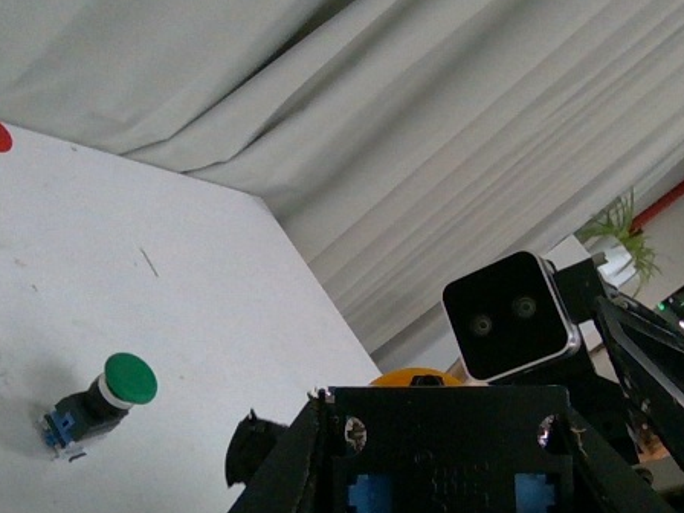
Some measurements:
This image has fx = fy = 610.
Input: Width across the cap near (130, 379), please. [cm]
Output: 3.2
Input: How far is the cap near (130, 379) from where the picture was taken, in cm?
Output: 38.7
